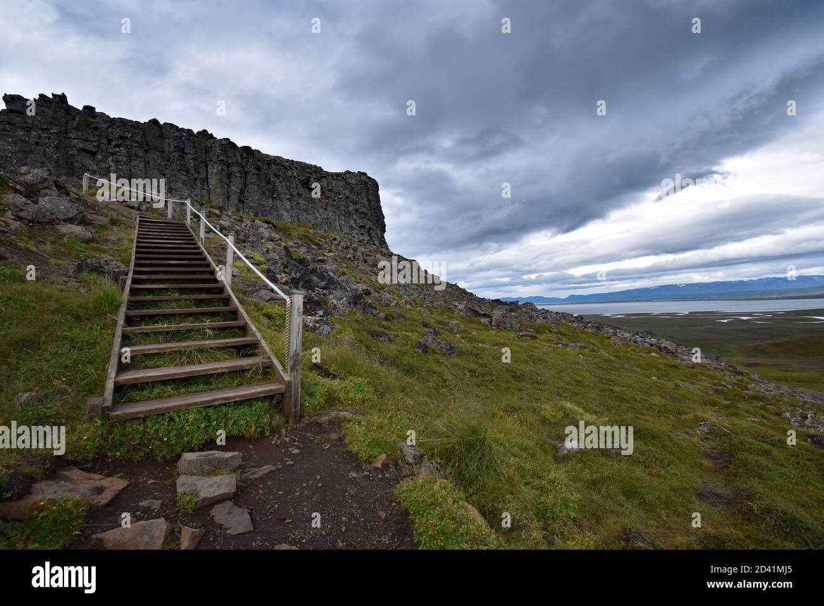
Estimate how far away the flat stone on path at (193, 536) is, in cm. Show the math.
Endpoints: (180, 531), (204, 531)
True size ≈ 24.5 cm
Apparent size = 204 − 180 = 24 px
Focal length ≈ 320 px
Distance = focal length × true size ÷ apparent size = 320 × 24.5 ÷ 24 = 326.7 cm
